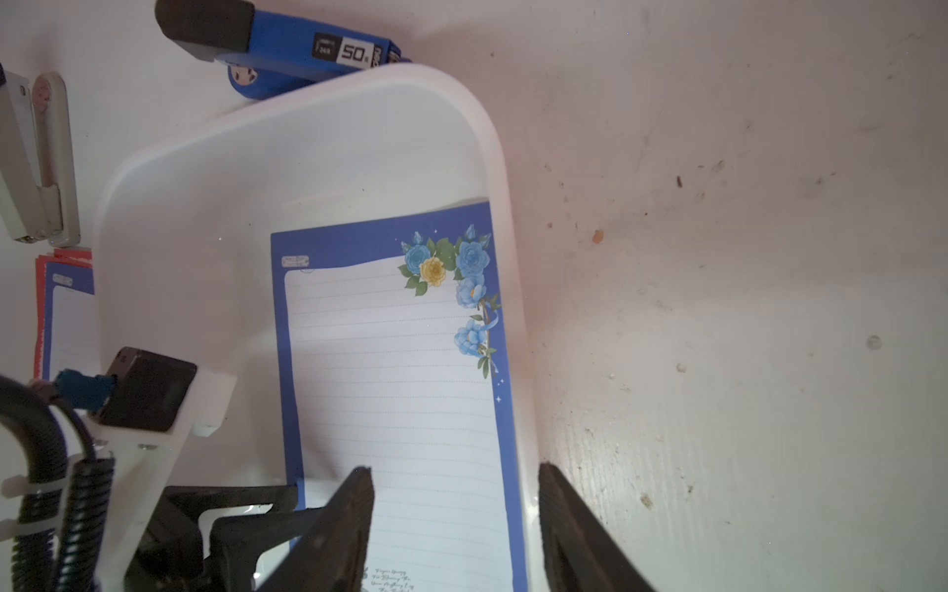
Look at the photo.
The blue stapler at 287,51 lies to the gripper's left.
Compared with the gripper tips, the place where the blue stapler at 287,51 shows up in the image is higher.
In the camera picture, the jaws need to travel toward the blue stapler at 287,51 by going up.
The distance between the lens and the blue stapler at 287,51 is 19 cm.
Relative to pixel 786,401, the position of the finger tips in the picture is lower.
